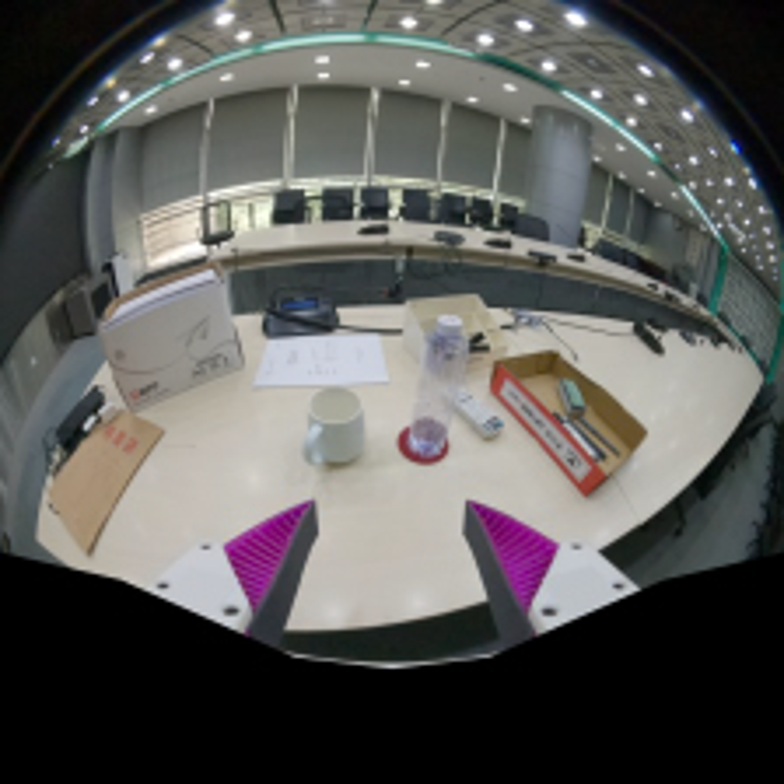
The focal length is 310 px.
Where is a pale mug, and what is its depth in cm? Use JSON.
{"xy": [334, 428], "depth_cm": 42.2}
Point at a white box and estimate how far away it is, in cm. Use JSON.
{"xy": [169, 341], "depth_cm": 49.8}
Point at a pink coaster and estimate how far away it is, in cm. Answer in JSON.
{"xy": [407, 449], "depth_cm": 51.4}
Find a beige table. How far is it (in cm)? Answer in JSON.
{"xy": [246, 474], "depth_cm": 44.4}
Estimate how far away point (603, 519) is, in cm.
40.4
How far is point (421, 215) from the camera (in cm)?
459.7
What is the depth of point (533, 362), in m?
0.682
